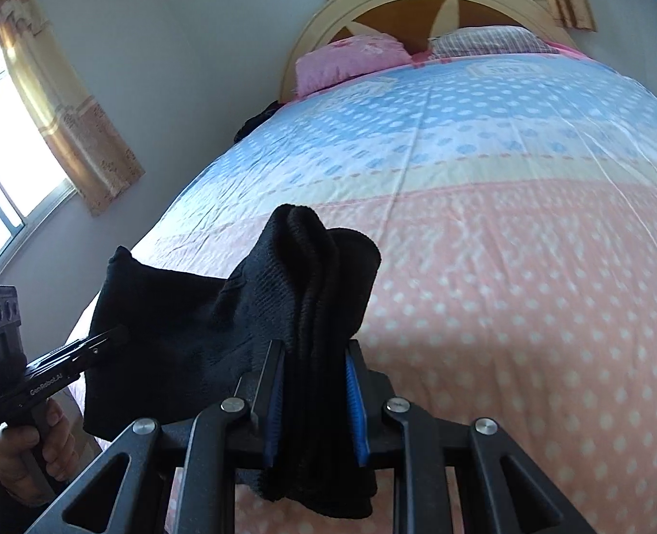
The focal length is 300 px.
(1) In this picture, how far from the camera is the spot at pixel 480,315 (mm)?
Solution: 197 mm
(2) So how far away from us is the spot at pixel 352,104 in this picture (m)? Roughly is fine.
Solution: 0.82 m
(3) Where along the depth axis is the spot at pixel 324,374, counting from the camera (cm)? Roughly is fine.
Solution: 10 cm
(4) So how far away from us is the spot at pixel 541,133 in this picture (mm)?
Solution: 344 mm
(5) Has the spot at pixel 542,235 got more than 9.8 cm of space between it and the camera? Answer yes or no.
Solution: yes
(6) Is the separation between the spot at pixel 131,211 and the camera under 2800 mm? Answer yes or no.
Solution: yes
